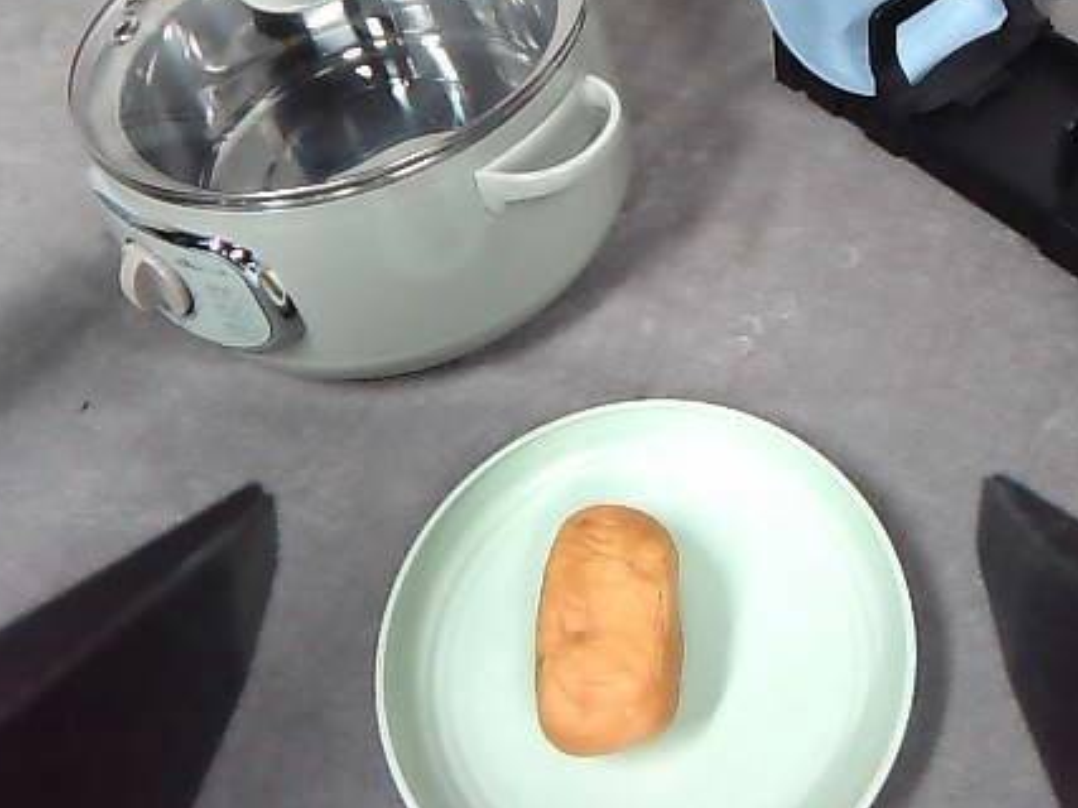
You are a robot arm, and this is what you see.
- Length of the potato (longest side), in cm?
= 8.4
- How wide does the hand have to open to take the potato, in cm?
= 5.1
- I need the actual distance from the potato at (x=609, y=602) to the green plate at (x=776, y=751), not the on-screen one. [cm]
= 8.0
